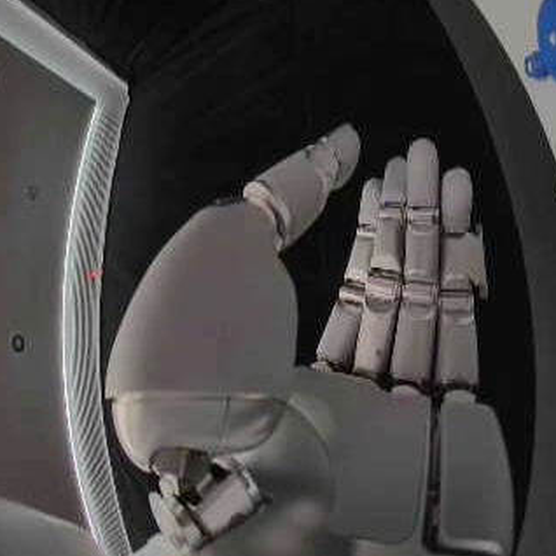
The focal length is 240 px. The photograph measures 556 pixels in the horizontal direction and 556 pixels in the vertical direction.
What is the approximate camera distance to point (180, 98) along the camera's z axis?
3.331ft

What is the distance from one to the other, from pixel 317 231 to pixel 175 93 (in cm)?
101.0

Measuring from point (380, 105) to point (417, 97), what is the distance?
0.369 feet

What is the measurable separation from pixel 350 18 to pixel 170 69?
1047 mm

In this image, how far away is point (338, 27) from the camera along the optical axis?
637 millimetres

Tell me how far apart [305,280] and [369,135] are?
387 mm

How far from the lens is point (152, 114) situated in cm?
113.5

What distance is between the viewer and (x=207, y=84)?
0.929 meters

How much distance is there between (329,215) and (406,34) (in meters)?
0.565

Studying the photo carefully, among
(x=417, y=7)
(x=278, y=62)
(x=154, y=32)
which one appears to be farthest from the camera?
(x=154, y=32)

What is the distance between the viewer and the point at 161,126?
3.528 ft

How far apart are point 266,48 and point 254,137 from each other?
34.2 centimetres

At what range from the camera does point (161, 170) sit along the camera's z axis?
3.414ft

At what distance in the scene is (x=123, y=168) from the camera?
1247 millimetres

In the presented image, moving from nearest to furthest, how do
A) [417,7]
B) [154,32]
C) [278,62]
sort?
[417,7] < [278,62] < [154,32]

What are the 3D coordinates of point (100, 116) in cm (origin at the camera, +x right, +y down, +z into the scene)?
(-122.1, -80.0, 120.3)

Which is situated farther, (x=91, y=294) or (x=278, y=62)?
(x=91, y=294)

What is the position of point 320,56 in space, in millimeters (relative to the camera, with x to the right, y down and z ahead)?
(138, -613, 669)

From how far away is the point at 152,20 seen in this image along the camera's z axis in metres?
0.969

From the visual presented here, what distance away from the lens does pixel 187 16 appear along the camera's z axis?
39.02 inches

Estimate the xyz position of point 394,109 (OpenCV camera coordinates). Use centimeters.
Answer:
(33.1, -38.3, 55.6)

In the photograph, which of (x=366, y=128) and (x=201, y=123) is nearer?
(x=366, y=128)
